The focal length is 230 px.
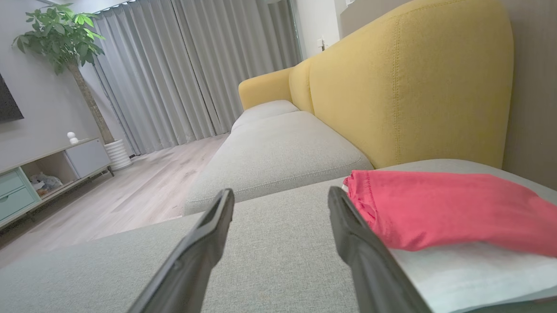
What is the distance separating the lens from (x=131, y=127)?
3657mm

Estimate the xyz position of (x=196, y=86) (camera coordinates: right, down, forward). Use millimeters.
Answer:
(-1215, -1034, 3549)

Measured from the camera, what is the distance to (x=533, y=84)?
1.633 ft

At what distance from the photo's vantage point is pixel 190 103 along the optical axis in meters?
3.608

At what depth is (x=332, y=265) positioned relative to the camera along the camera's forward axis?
24.1cm

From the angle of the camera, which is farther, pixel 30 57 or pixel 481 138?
pixel 30 57

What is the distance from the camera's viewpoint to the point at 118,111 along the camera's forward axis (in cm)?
358.9

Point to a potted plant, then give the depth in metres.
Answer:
[64, 39], 2.523 metres

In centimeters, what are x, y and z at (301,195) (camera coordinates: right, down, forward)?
(4.3, 7.2, 42.6)

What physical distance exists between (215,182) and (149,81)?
11.488 feet

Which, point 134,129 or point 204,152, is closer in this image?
point 204,152

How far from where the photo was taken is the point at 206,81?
353.6cm

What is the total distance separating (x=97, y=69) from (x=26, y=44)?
1.034 meters

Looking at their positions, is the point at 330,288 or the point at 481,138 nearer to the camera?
the point at 330,288

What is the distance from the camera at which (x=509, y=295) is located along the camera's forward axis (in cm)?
14.5

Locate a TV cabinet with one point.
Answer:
[31,176]

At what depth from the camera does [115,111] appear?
358.6 centimetres

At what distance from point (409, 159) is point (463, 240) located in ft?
1.488

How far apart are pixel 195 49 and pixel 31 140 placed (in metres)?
2.191
